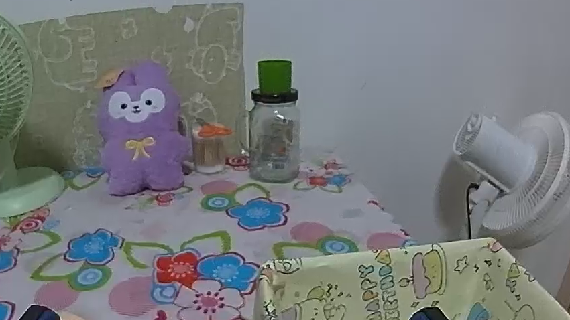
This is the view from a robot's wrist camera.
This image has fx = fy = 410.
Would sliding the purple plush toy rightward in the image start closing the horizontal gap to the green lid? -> yes
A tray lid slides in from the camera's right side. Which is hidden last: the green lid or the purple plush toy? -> the purple plush toy
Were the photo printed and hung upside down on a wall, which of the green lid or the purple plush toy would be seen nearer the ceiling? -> the purple plush toy
